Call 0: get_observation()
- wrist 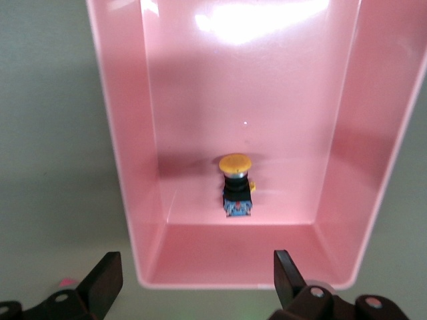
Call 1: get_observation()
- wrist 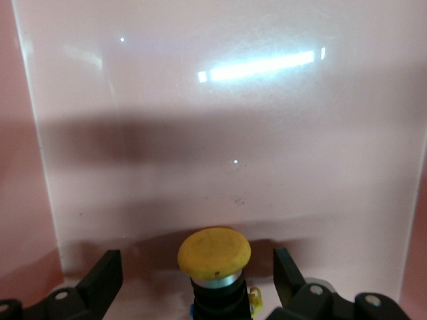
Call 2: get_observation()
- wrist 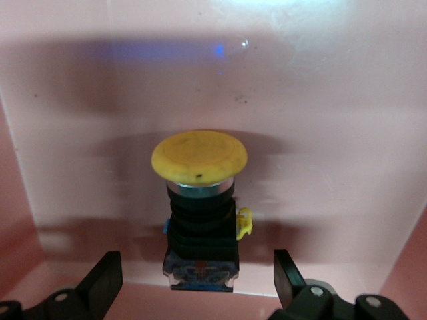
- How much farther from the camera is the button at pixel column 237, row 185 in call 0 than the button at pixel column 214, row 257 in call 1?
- 182 millimetres
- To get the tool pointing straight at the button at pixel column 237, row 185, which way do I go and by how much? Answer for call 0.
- 39 millimetres to the right, then 13 millimetres up
